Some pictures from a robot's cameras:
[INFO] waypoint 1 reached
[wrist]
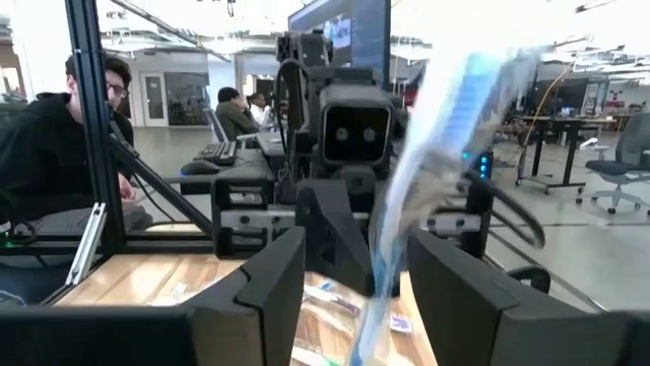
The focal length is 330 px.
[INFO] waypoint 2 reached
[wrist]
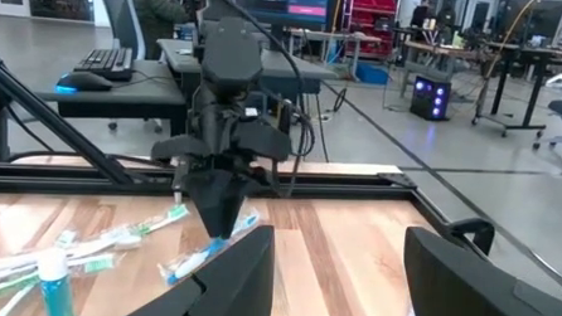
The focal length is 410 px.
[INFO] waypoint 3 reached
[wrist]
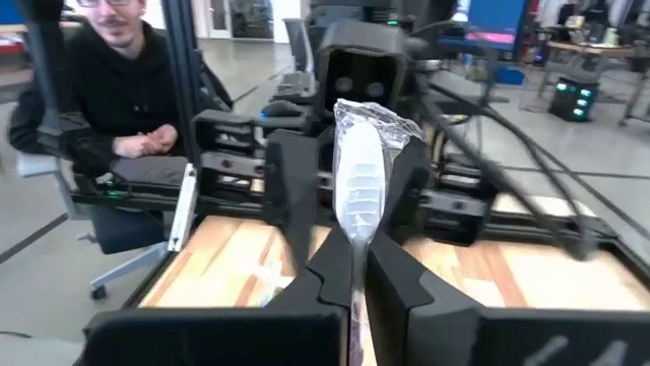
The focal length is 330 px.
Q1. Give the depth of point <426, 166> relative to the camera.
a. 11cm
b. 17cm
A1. b. 17cm

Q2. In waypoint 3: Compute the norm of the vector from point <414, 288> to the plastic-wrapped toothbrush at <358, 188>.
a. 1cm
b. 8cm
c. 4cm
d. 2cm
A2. c. 4cm

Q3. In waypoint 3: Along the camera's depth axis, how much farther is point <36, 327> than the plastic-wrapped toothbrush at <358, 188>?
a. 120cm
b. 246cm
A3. a. 120cm

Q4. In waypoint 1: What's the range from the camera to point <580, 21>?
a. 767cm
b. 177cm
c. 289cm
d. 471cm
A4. d. 471cm

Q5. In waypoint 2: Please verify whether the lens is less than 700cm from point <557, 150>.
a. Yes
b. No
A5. a. Yes

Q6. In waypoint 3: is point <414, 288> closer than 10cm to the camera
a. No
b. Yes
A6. b. Yes

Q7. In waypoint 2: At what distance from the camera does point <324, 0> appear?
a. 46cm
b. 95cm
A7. b. 95cm

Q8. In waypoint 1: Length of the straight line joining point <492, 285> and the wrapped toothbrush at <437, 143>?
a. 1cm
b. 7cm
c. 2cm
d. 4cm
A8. d. 4cm

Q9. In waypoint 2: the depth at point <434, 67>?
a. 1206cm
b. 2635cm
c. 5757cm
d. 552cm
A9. d. 552cm

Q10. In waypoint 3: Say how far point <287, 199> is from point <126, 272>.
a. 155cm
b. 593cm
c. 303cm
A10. a. 155cm

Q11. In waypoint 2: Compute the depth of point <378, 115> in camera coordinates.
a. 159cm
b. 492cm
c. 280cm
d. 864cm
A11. b. 492cm

